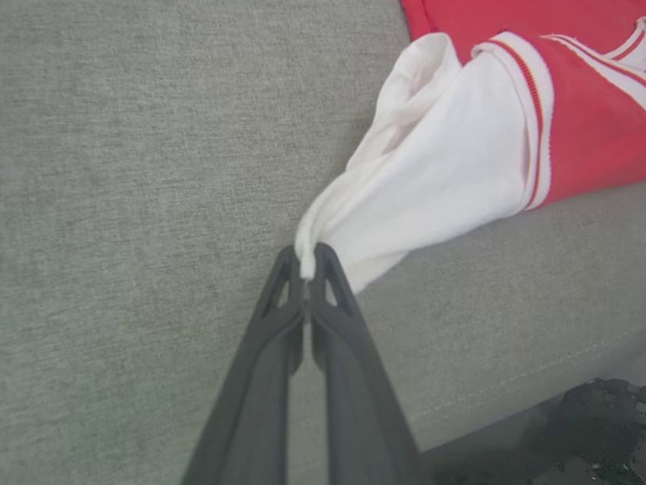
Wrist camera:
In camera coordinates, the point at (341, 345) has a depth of 0.072 m.
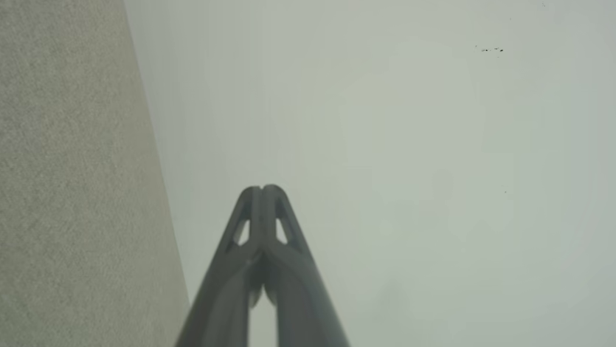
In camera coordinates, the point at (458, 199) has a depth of 0.769 m.
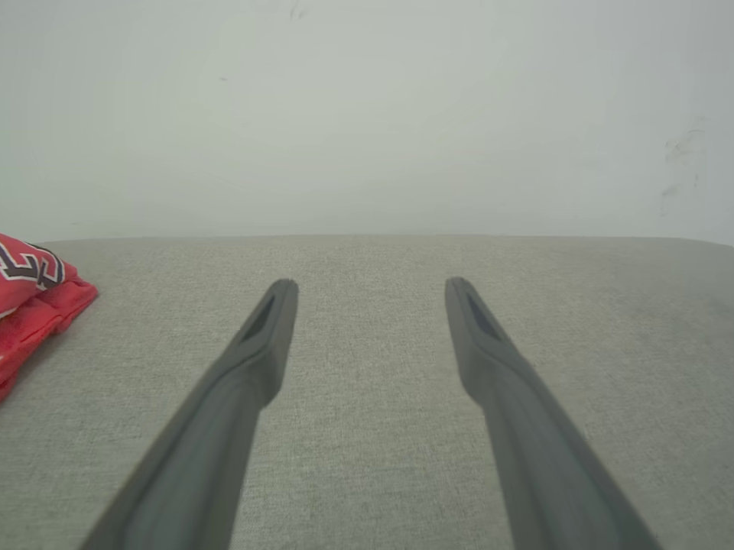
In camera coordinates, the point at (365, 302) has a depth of 0.335 m.
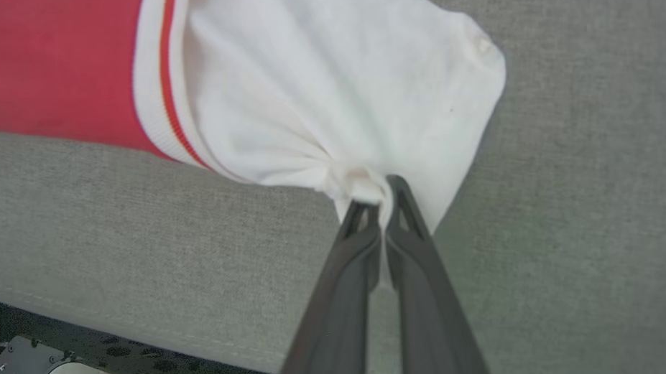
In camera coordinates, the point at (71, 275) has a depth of 0.173 m.
